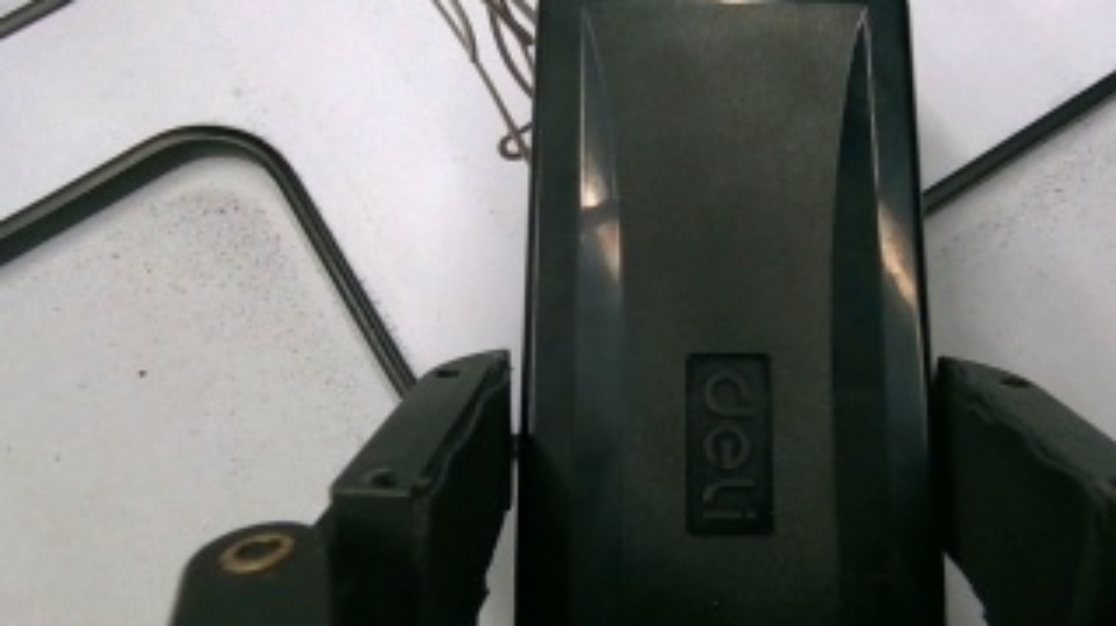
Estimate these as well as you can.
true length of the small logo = 0.7 inches
